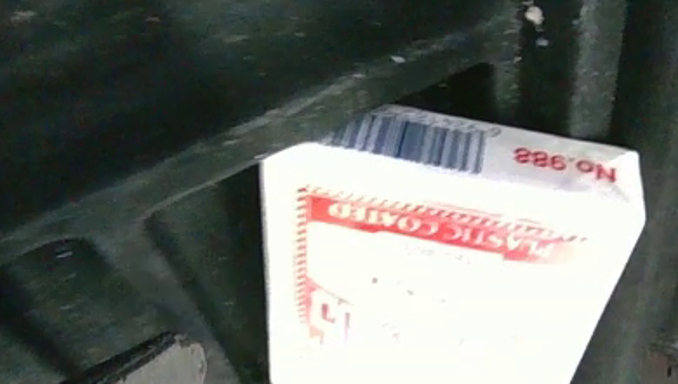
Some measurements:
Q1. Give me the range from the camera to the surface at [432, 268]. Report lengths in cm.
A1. Roughly 14 cm.

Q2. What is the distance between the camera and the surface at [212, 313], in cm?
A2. Somewhere near 16 cm.

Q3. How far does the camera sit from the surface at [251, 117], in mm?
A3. 119 mm or so.

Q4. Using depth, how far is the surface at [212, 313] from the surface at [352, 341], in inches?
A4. Estimated: 1 in.

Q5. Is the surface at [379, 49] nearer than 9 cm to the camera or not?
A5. nope

